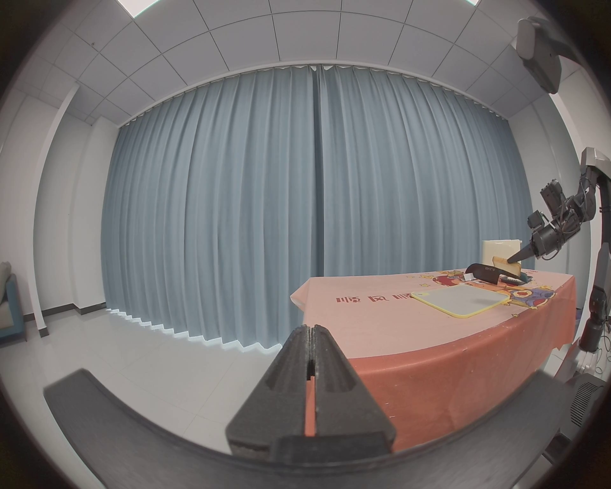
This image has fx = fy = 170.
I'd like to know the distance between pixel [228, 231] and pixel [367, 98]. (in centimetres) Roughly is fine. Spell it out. one hundred eighty centimetres
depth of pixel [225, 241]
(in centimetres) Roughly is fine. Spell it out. one hundred twenty-nine centimetres
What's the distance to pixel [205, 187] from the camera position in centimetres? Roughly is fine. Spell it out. one hundred twenty-nine centimetres
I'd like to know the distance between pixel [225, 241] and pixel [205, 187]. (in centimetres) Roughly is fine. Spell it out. fifty-three centimetres
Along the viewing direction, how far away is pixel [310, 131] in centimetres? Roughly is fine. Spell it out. one hundred twenty-two centimetres
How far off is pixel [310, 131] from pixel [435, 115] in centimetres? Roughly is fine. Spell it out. one hundred thirty-four centimetres
